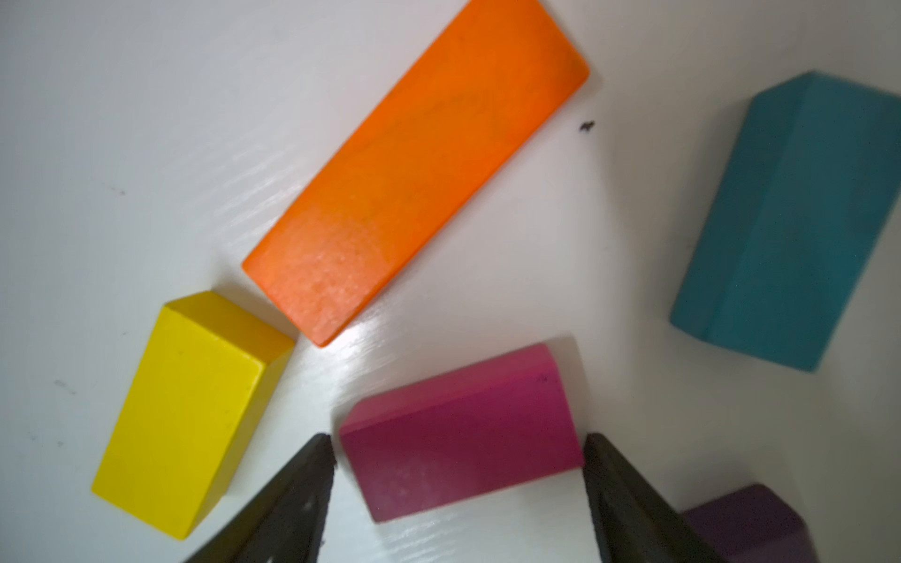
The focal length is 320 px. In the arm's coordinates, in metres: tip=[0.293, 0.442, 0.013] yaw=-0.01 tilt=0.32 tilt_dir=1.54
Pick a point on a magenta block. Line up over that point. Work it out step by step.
Magenta block: pixel (473, 430)
Where the gripper would land: (453, 459)
Offset right in the picture ≈ 0.005 m
Offset up in the picture ≈ 0.015 m
Picture right, in the arm's axes = (cos(yaw), sin(yaw)) = (cos(-0.01), sin(-0.01)) = (1.000, -0.010)
Picture up, in the arm's axes = (-sin(yaw), cos(yaw)) = (0.010, 1.000)
Move = offset right × picture right + offset up × picture up = 0.005 × (1.000, -0.010) + 0.015 × (0.010, 1.000) = (0.005, 0.015) m
Target = tip + move = (0.293, 0.442) + (0.005, 0.015) = (0.298, 0.457) m
Distance to move = √(0.005² + 0.015²) = 0.016 m
Lined up to begin with (within 0.02 m)? 0.016 < 0.02, so yes
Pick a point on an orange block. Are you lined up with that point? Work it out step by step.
Orange block: pixel (502, 67)
Where the gripper would land: (453, 459)
Offset right in the picture ≈ 0.010 m
Offset up in the picture ≈ 0.097 m
Picture right, in the arm's axes = (cos(yaw), sin(yaw)) = (cos(-0.01), sin(-0.01)) = (1.000, -0.010)
Picture up, in the arm's axes = (-sin(yaw), cos(yaw)) = (0.010, 1.000)
Move = offset right × picture right + offset up × picture up = 0.010 × (1.000, -0.010) + 0.097 × (0.010, 1.000) = (0.011, 0.097) m
Target = tip + move = (0.293, 0.442) + (0.011, 0.097) = (0.304, 0.539) m
Distance to move = √(0.011² + 0.097²) = 0.098 m
Lined up (within 0.02 m)? 0.098 ≥ 0.02, so no
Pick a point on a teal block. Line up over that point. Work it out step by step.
Teal block: pixel (812, 178)
Where the gripper would land: (453, 459)
Offset right in the picture ≈ 0.080 m
Offset up in the picture ≈ 0.075 m
Picture right, in the arm's axes = (cos(yaw), sin(yaw)) = (cos(-0.01), sin(-0.01)) = (1.000, -0.010)
Picture up, in the arm's axes = (-sin(yaw), cos(yaw)) = (0.010, 1.000)
Move = offset right × picture right + offset up × picture up = 0.080 × (1.000, -0.010) + 0.075 × (0.010, 1.000) = (0.081, 0.074) m
Target = tip + move = (0.293, 0.442) + (0.081, 0.074) = (0.374, 0.516) m
Distance to move = √(0.081² + 0.074²) = 0.110 m
Lined up to begin with (within 0.02 m)? 0.110 ≥ 0.02, so no
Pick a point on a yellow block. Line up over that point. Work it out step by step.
Yellow block: pixel (217, 356)
Where the gripper would land: (453, 459)
Offset right in the picture ≈ -0.060 m
Offset up in the picture ≈ 0.032 m
Picture right, in the arm's axes = (cos(yaw), sin(yaw)) = (cos(-0.01), sin(-0.01)) = (1.000, -0.010)
Picture up, in the arm's axes = (-sin(yaw), cos(yaw)) = (0.010, 1.000)
Move = offset right × picture right + offset up × picture up = -0.060 × (1.000, -0.010) + 0.032 × (0.010, 1.000) = (-0.060, 0.033) m
Target = tip + move = (0.293, 0.442) + (-0.060, 0.033) = (0.233, 0.475) m
Distance to move = √((-0.060)² + 0.033²) = 0.068 m
Lined up to begin with (within 0.02 m)? 0.068 ≥ 0.02, so no
